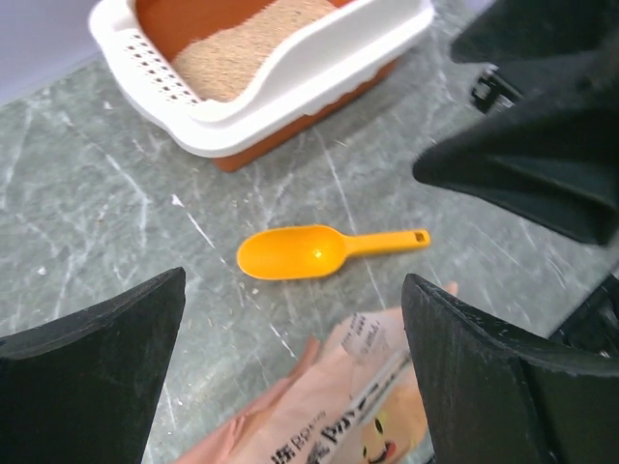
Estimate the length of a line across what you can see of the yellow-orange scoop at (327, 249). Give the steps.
Physical size: about 23.0 cm
Endpoints: (237, 257), (429, 241)
Apparent size = sqrt((429 - 237)^2 + (257 - 241)^2) = 193 px
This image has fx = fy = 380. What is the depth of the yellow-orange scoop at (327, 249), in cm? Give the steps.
Depth = focal length * physical size / apparent size = 380 * 23.0 / 193 = 45.3 cm
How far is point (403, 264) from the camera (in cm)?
46.9
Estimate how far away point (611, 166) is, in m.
0.126
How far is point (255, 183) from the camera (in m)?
0.507
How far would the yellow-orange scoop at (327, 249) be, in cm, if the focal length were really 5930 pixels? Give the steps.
Depth = focal length * physical size / apparent size = 5930 * 23.0 / 193 = 706.7 cm
